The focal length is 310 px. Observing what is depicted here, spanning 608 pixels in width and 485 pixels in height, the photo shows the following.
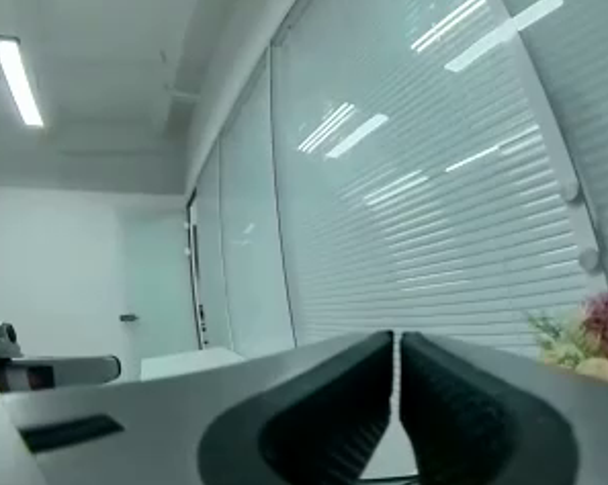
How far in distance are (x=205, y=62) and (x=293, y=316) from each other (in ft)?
10.583

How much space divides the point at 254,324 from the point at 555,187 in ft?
5.453

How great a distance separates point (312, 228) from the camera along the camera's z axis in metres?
1.133

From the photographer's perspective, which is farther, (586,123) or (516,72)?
(516,72)

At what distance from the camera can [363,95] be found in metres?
0.820

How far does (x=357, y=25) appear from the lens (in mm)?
831

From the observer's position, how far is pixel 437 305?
0.645m

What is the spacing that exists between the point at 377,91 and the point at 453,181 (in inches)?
14.64

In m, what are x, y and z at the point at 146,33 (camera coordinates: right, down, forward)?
(-1.689, -1.918, 2.616)

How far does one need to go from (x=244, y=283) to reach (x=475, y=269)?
1.544 m

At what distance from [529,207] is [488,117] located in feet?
0.641

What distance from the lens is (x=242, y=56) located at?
6.470 feet

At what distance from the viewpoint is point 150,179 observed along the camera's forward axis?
169.28 inches

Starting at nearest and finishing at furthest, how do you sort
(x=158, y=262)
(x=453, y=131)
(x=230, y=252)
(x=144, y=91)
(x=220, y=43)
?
(x=453, y=131), (x=230, y=252), (x=220, y=43), (x=144, y=91), (x=158, y=262)

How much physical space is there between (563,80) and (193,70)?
3.909m

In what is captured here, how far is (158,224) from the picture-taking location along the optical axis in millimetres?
4217

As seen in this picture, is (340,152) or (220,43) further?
(220,43)

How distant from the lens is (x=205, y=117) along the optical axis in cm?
309.3

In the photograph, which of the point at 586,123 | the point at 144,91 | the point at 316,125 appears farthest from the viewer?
the point at 144,91

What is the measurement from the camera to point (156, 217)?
4221 millimetres

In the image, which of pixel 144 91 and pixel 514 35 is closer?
pixel 514 35

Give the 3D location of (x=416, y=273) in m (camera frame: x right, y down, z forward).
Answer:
(0.257, 0.078, 0.691)

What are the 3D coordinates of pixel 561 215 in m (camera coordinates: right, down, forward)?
(0.403, -0.026, 0.376)
